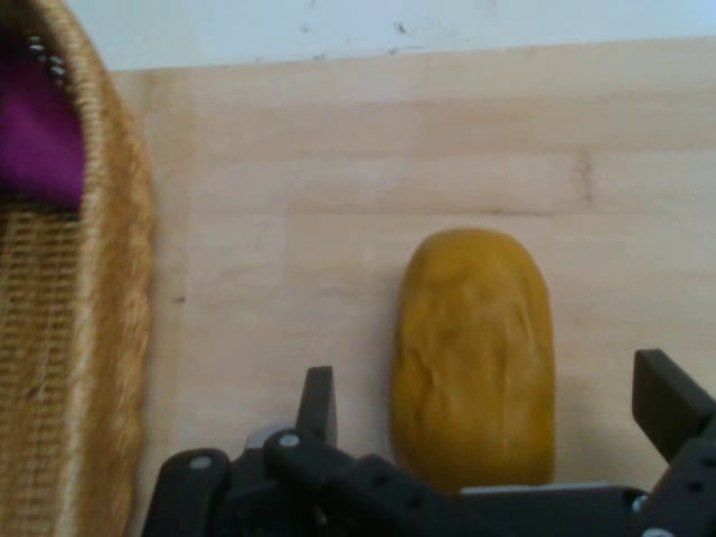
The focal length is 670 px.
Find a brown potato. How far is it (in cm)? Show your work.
Location: (474, 351)
Opposite edges: (392, 360), (554, 360)
Span in the image = 554 − 392 = 162 px
Real span ≈ 4.8 cm
Distance = focal length × real span / span in the image = 670 × 4.8 / 162 = 19.9 cm
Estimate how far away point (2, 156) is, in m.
0.264
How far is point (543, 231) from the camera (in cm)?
25.7
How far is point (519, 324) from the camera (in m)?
0.202
